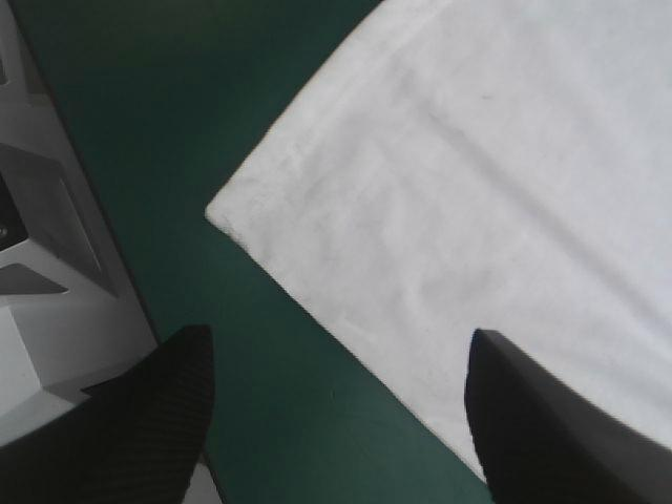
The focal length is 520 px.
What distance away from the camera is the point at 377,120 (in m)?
0.251

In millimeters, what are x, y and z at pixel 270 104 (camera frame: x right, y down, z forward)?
(-32, -61, 256)

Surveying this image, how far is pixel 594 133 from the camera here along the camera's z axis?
9.80 inches

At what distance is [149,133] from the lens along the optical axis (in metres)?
0.258

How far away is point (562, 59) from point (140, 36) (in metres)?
0.204

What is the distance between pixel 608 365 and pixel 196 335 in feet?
0.713

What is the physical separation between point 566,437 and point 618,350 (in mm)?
203

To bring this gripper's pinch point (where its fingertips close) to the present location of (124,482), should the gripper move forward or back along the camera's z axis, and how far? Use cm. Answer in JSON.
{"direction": "back", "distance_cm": 4.7}

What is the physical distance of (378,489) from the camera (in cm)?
25.8

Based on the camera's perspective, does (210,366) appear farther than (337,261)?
No

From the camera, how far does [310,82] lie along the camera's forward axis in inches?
9.94

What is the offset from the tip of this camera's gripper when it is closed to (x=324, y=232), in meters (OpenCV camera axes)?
(-0.006, -0.030, 0.131)

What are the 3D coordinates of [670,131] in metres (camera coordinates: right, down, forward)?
(0.159, -0.045, 0.248)

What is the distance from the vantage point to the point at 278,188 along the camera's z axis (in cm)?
25.3

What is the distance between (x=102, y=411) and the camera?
0.082 m

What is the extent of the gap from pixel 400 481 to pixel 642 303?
0.475 ft

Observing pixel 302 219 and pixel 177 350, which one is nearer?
pixel 177 350

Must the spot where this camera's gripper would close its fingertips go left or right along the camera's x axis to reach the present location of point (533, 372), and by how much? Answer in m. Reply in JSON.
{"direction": "right", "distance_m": 0.036}

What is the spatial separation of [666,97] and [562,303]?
110mm

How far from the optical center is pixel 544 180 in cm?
25.0

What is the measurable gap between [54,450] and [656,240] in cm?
26.3

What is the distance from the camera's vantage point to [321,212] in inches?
9.95

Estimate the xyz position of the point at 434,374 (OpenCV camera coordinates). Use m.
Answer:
(0.048, 0.071, 0.253)

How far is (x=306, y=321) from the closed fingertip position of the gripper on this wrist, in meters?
0.136
